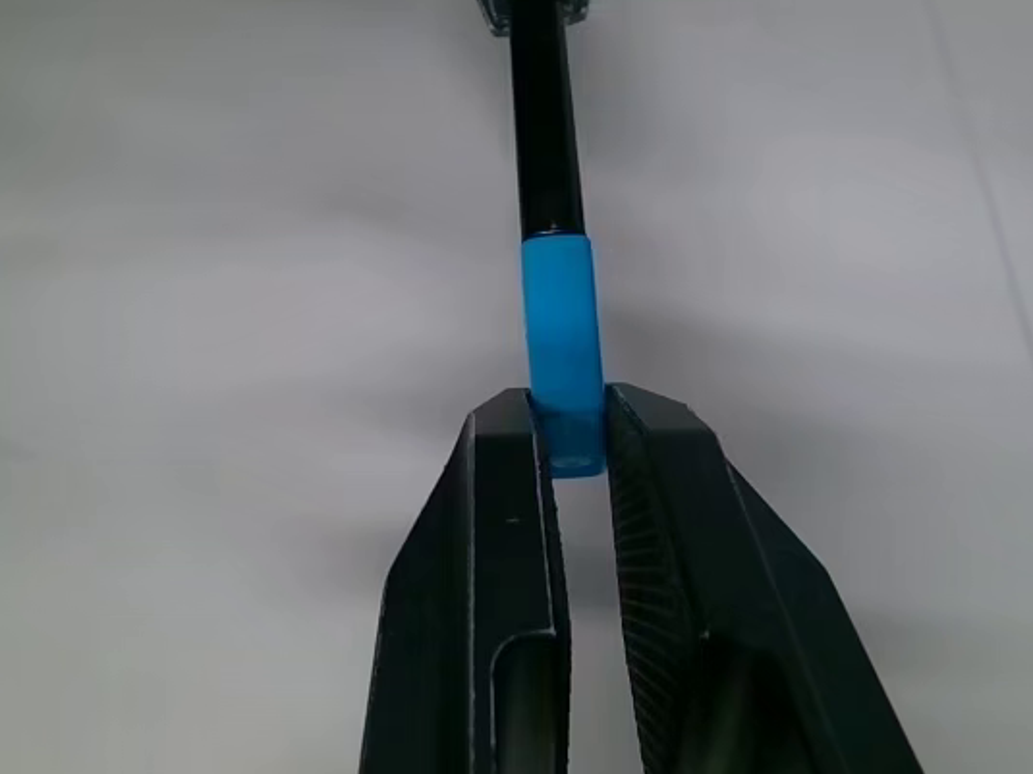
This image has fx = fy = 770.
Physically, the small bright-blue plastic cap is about 32 millimeters in length.
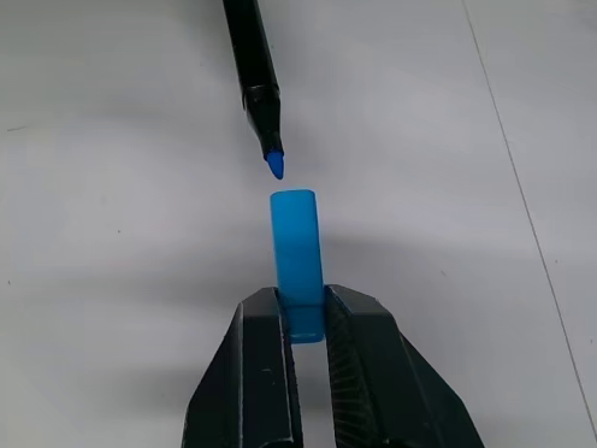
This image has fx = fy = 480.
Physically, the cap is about 32 millimeters in length.
